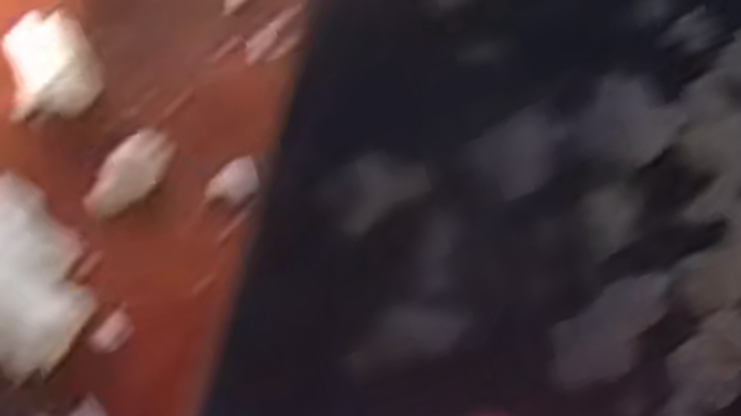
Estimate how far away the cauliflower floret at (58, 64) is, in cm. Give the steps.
Edge pixels: (55, 10), (54, 118)
True size: about 3.9 cm
Apparent size = sqrt((55 - 54)^2 + (118 - 10)^2) = 108 px
Focal length: about 1260 px
Distance = focal length * true size / apparent size = 1260 * 3.9 / 108 = 45.5 cm
